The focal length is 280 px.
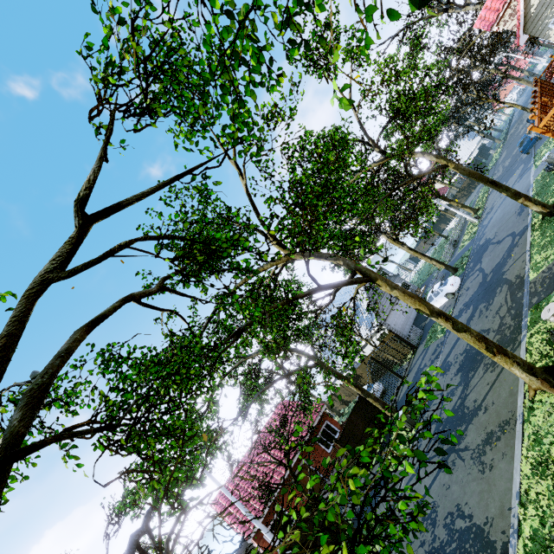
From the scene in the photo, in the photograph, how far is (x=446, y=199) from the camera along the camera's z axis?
3603 cm

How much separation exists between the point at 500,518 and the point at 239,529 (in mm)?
17582

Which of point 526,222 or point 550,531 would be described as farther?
point 526,222

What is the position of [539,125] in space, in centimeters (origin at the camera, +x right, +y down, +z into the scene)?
(595, -342, 628)

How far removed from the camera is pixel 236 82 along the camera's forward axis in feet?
13.9

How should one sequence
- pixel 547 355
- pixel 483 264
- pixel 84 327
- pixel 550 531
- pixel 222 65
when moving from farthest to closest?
pixel 483 264 > pixel 547 355 > pixel 550 531 > pixel 84 327 > pixel 222 65

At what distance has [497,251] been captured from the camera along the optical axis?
20156 millimetres

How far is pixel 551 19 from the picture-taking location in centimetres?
1606

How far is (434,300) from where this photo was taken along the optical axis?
79.2 feet

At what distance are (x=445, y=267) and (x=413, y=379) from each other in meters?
12.8

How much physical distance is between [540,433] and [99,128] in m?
12.9

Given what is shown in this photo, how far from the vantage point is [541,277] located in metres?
12.7

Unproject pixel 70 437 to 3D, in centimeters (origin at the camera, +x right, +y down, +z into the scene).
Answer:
(-304, 237, 408)

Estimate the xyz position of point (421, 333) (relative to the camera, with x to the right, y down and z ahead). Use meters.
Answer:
(13.02, 5.09, 24.88)

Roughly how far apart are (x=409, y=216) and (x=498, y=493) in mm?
24937

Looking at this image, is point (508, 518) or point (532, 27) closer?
point (508, 518)

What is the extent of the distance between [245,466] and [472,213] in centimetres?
4091

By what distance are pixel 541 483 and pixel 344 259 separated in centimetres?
844

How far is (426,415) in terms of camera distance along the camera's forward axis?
592 inches

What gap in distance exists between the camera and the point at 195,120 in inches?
244

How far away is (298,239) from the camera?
527 cm

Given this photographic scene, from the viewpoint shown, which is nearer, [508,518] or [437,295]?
[508,518]

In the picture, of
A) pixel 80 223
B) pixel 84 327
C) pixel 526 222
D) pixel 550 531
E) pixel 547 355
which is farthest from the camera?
pixel 526 222
